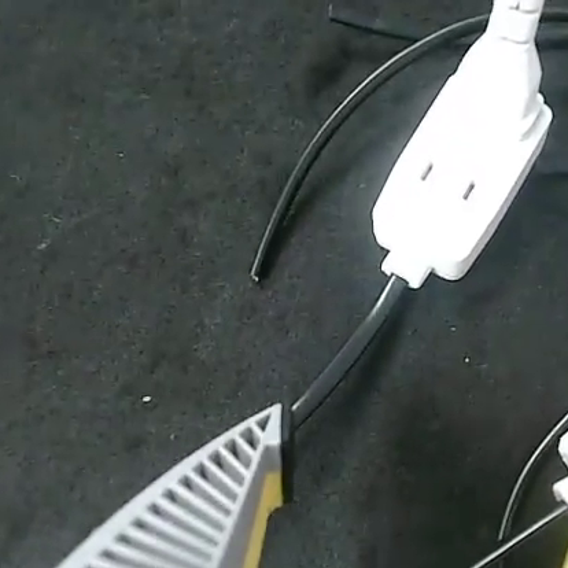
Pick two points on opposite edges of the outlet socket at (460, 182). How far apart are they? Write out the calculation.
Real span ~ 3.1 cm
Edge pixels: (403, 150), (507, 209)
Span in pixels = sqrt((507 - 403)**2 + (209 - 150)**2) = 120 px
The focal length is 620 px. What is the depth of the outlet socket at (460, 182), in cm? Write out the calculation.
Distance from the camera = focal length * real span / span in pixels = 620 * 3.1 / 120 = 16.0 cm
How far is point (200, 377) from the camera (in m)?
0.179
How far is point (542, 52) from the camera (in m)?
0.189
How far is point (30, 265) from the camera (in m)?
0.198
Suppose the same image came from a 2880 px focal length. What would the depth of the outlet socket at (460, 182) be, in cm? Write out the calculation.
Distance from the camera = focal length * real span / span in pixels = 2880 * 3.1 / 120 = 74.4 cm
